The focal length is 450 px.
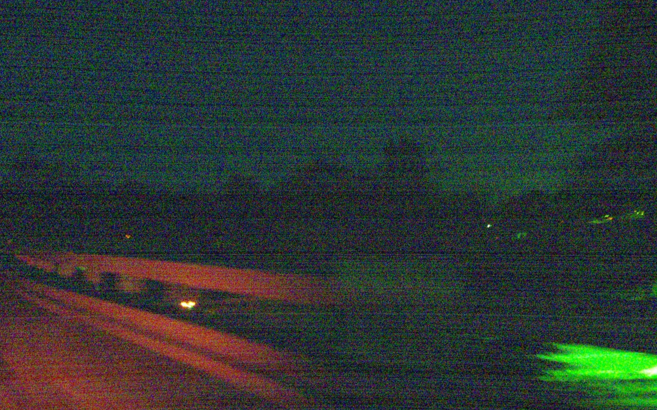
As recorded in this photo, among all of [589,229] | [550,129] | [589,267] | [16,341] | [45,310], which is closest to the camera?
[45,310]

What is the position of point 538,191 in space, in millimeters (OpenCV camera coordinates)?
(25087, -1510, 53934)

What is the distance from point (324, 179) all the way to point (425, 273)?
48576 millimetres

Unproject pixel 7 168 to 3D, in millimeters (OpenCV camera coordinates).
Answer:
(-53163, -5874, 74970)

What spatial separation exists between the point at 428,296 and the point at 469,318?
2.59 feet

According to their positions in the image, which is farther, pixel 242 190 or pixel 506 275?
pixel 242 190

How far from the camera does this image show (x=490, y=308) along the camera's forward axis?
322 inches

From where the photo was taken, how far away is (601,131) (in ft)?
39.1

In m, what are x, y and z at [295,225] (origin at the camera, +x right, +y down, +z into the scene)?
(-4.17, 2.49, 57.29)

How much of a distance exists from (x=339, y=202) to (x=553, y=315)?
51.3 m

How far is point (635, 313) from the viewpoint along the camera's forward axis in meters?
28.0

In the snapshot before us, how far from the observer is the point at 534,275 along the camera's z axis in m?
8.35

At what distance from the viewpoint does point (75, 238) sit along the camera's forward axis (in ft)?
238

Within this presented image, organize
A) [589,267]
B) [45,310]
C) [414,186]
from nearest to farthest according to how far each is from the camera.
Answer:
[45,310]
[589,267]
[414,186]

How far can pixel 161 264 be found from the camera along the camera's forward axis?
61189 mm

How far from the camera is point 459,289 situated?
7.69 meters

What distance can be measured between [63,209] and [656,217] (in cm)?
7616

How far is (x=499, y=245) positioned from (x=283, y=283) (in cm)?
5174

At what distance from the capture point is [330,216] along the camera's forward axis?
5502 centimetres

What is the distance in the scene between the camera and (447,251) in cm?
848

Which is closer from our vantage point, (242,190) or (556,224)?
(556,224)

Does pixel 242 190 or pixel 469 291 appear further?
pixel 242 190

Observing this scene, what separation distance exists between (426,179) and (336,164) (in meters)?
12.9
